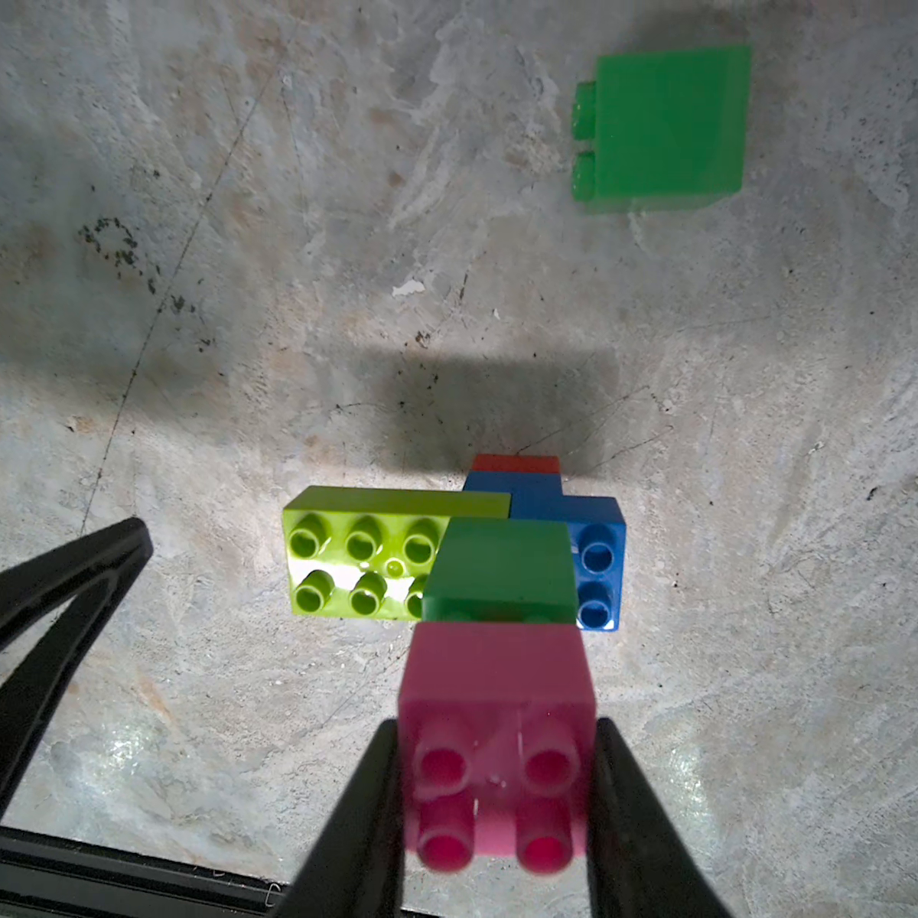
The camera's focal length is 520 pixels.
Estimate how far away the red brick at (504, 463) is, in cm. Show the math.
True span: about 3.3 cm
Edges: (473, 462), (560, 465)
Apparent span = sqrt((560 - 473)^2 + (465 - 462)^2) = 87 px
Distance = focal length * true span / apparent span = 520 * 3.3 / 87 = 19.7 cm
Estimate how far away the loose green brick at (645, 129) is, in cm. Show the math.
True span: about 4.8 cm
Edges: (572, 132), (747, 126)
Apparent span = sqrt((747 - 572)^2 + (132 - 126)^2) = 175 px
Distance = focal length * true span / apparent span = 520 * 4.8 / 175 = 14.3 cm
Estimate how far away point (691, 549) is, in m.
0.205
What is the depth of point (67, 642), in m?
0.133
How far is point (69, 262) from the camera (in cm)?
18.7
